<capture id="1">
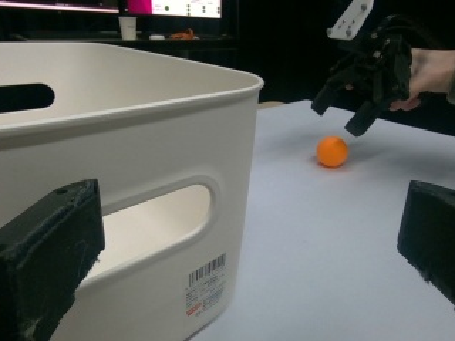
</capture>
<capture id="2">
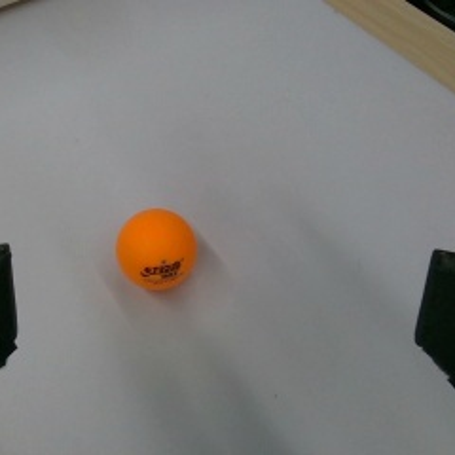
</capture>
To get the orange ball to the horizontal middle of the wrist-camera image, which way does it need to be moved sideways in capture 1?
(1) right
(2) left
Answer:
2
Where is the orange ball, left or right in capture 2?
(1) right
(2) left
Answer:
2
